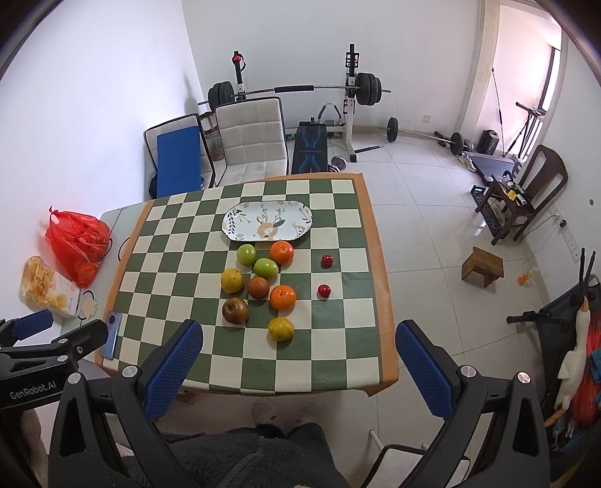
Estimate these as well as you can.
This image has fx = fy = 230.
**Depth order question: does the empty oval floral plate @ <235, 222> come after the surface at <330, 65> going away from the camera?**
no

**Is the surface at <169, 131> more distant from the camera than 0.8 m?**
yes

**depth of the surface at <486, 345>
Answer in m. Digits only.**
1.03

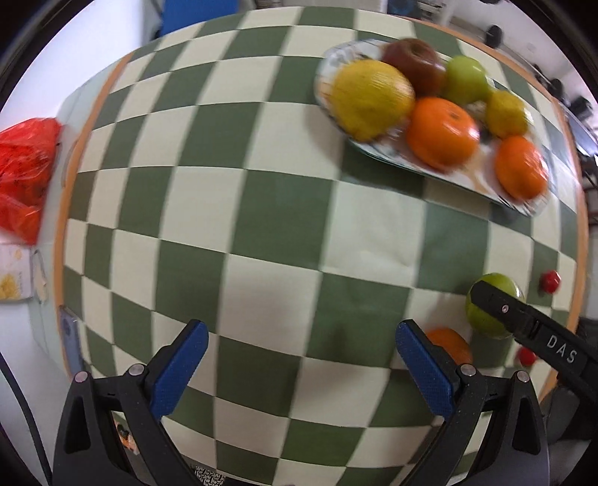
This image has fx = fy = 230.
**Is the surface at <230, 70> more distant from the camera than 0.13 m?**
yes

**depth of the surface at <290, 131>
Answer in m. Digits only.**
0.18

